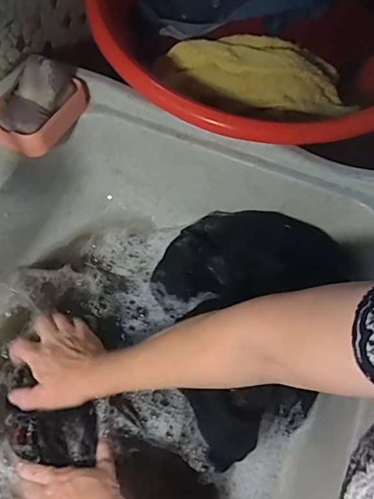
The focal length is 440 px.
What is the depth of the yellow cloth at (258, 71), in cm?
61.3
